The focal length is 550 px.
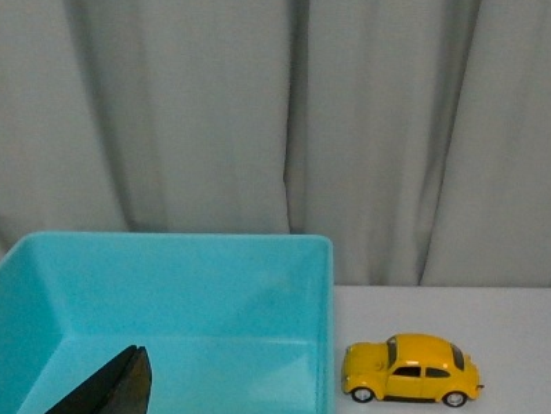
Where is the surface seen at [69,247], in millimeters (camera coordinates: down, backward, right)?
(33, -449, -163)

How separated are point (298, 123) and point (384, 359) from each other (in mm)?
202

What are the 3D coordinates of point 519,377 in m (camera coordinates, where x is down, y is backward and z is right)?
(0.138, -0.427, 0.199)

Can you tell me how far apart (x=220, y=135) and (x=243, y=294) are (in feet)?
0.43

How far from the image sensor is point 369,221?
0.50 m

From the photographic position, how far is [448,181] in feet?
1.51

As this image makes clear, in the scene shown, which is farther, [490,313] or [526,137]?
[490,313]

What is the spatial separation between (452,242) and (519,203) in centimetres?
6.9

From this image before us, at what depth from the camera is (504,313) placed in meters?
0.50

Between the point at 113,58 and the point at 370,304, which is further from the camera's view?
the point at 370,304

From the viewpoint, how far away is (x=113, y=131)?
479 millimetres

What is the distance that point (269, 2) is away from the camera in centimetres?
39.9

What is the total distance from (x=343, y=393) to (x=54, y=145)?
0.31 m

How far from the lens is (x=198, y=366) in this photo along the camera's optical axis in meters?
0.45

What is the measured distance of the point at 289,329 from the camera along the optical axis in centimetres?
47.0

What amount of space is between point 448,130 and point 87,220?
32.8 cm

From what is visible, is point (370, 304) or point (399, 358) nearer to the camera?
point (399, 358)

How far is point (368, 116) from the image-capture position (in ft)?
1.45

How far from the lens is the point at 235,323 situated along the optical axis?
1.548ft

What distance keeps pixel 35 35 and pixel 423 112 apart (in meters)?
0.30

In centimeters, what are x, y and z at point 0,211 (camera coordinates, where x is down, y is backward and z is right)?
(0.5, -53.1, -25.6)
